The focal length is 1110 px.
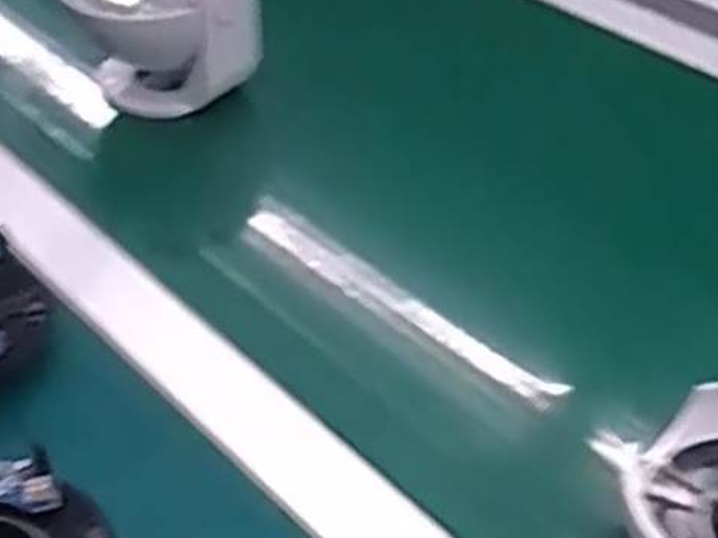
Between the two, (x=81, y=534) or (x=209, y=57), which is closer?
(x=81, y=534)

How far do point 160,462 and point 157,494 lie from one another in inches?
0.54

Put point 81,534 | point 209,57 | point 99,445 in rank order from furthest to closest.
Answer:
1. point 209,57
2. point 99,445
3. point 81,534

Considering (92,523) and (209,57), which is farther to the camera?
(209,57)

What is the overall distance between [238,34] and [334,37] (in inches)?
2.91

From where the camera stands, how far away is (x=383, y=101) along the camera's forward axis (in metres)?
0.764

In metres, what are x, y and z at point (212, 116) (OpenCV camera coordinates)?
(-0.095, -0.097, 0.713)

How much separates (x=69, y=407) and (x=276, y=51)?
0.317 metres

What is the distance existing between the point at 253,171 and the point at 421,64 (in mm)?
134

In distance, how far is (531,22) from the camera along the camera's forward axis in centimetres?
78.7

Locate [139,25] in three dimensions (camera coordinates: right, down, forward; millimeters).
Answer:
(-132, -145, 664)

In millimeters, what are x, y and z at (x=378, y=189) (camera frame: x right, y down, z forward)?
(13, -56, 800)

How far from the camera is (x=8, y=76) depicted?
73.7 centimetres

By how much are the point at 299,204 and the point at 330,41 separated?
118 mm

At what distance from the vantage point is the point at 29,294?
20.85 inches

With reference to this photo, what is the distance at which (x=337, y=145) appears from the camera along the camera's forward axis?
76.7cm

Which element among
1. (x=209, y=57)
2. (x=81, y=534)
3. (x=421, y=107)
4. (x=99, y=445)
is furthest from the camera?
(x=421, y=107)

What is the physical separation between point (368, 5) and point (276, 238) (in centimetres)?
16.3

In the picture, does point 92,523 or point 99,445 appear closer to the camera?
point 92,523

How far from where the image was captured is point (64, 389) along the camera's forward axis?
48.5 cm

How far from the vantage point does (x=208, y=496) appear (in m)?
0.446

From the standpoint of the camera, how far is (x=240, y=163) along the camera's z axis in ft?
2.463

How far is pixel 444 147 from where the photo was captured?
80.4 cm
